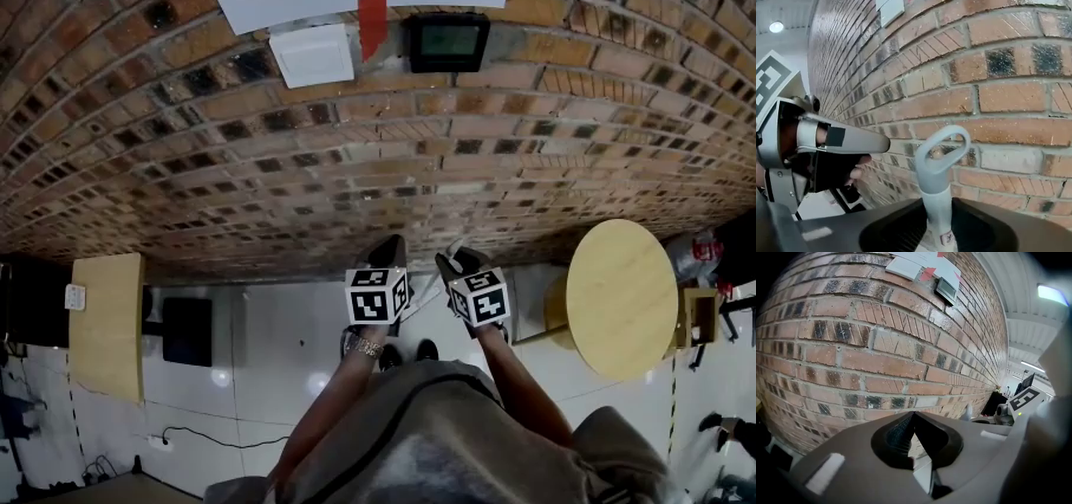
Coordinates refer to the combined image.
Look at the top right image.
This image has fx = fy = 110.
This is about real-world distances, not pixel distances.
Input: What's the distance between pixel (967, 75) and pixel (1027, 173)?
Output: 222 mm
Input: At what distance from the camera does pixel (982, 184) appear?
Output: 205 mm
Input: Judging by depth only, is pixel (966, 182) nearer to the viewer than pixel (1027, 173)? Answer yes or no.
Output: no
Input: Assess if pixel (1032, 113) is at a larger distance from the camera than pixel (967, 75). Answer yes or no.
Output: no
